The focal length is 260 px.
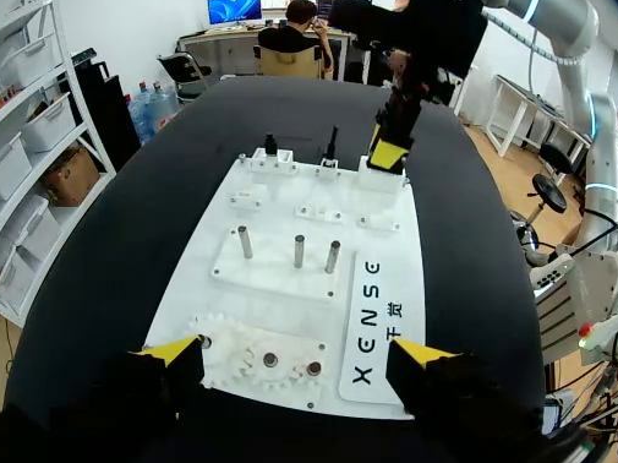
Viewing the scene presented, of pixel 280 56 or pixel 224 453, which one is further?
pixel 280 56

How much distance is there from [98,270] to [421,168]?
1.612 feet

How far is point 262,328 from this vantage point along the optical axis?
0.208 metres

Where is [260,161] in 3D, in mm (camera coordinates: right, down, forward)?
(-65, -95, 332)

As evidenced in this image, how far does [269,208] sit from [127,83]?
2.191 meters

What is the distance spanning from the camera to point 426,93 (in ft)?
0.494

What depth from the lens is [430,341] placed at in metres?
0.208

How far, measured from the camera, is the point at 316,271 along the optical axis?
0.245 metres

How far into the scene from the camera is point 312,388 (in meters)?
0.176

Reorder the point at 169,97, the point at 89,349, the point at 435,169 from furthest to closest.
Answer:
the point at 169,97, the point at 435,169, the point at 89,349

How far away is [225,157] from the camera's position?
378mm

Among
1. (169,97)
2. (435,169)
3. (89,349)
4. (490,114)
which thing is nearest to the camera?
(89,349)

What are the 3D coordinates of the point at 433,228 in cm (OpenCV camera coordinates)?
(15.9, -0.6, 30.2)

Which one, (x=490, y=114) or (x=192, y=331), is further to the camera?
(x=490, y=114)

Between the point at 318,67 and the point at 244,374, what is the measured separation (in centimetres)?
180.5

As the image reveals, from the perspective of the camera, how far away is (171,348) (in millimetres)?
81

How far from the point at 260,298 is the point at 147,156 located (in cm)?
35.5

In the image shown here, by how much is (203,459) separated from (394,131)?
0.312m

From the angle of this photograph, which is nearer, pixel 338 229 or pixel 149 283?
pixel 149 283

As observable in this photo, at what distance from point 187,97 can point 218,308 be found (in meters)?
1.268

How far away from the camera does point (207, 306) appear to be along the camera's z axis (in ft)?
0.714

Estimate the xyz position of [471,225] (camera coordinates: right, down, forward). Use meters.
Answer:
(0.231, -0.011, 0.313)

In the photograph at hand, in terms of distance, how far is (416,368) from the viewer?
0.077 meters
